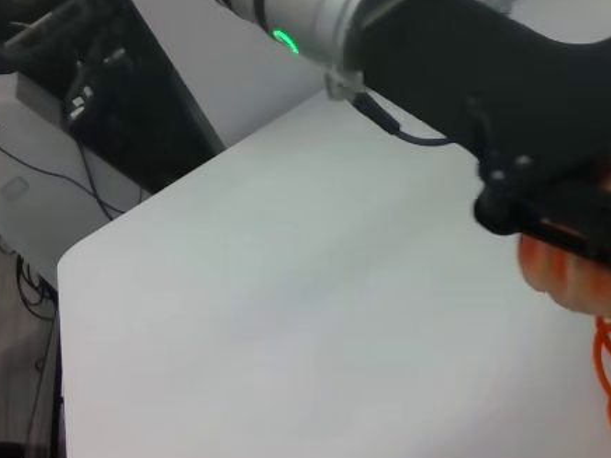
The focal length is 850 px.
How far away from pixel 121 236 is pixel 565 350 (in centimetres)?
57.3

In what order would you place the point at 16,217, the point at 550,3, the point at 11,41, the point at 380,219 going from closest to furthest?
the point at 380,219 → the point at 550,3 → the point at 11,41 → the point at 16,217

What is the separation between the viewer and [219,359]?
629 mm

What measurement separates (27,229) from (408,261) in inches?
60.64

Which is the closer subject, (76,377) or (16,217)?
(76,377)

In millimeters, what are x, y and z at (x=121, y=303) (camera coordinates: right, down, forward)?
(-166, 67, 783)

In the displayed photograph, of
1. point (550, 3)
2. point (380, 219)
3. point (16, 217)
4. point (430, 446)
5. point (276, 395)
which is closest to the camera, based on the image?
point (430, 446)

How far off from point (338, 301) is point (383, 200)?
120 mm

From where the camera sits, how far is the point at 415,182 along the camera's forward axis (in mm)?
692

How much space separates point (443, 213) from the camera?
0.632 meters

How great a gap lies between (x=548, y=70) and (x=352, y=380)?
288 mm

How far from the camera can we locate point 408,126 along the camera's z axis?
783 millimetres

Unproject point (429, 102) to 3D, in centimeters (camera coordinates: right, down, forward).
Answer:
(4.6, -4.7, 31.2)

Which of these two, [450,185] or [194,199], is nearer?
[450,185]

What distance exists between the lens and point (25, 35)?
63.48 inches

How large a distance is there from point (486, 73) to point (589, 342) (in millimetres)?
214

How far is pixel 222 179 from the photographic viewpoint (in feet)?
2.975

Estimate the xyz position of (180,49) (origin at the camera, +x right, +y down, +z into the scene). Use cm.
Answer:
(-13.2, -19.0, 90.1)

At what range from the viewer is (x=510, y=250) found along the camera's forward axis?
0.555m

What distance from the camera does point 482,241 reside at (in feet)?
1.896

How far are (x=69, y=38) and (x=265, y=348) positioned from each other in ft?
3.967

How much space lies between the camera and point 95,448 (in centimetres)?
61.5

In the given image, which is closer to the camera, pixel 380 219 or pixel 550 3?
pixel 380 219
